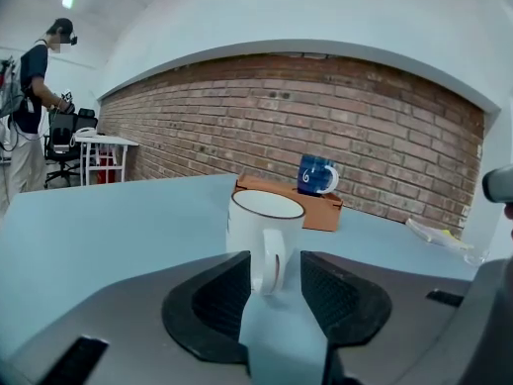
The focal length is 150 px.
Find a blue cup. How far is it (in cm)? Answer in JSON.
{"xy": [316, 173], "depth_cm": 30.7}
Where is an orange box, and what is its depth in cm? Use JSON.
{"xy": [322, 214], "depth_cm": 31.6}
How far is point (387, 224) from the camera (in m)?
0.48
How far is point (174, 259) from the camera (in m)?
0.15
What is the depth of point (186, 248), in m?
0.17
